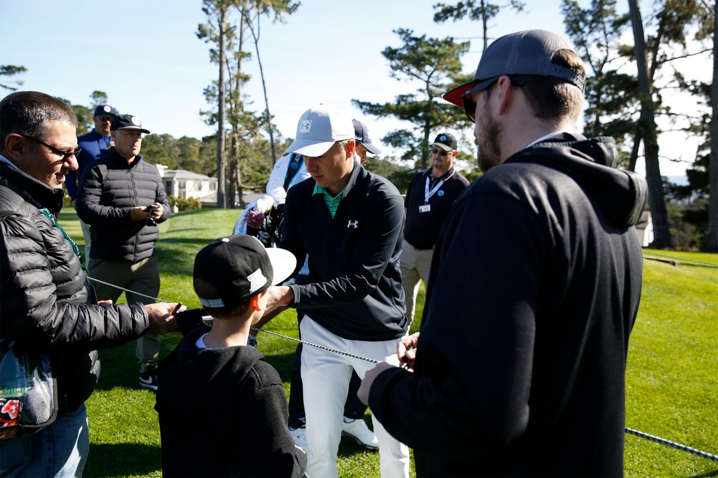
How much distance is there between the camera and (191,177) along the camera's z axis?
7275cm

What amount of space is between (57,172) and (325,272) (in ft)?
4.96

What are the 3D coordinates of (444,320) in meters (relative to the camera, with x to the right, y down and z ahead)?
(0.20, 0.19, 1.18)

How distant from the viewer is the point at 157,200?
17.6ft

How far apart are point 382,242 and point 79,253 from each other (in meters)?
1.59

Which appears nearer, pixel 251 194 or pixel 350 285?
pixel 350 285

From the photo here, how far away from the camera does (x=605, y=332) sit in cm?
126

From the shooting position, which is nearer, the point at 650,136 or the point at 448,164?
the point at 448,164

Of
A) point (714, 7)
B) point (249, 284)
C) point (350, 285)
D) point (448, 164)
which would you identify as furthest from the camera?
point (714, 7)

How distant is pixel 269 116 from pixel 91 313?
36247 millimetres

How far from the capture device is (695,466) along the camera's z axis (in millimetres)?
4121

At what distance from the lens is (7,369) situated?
6.36ft

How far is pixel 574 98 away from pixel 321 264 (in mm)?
1971

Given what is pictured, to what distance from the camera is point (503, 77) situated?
146 centimetres

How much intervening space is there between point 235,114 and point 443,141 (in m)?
34.9

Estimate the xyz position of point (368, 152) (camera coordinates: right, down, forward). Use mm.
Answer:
(90, -814, 4789)

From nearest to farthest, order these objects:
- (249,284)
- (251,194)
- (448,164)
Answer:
1. (249,284)
2. (448,164)
3. (251,194)

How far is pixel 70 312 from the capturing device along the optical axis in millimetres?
2088

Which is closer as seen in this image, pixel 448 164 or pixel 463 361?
pixel 463 361

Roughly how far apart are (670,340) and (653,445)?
12.2 feet

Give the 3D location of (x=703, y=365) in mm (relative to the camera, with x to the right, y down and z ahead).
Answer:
(4379, 1614, 6457)

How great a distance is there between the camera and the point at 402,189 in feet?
89.7

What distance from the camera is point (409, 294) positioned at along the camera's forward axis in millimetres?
6750
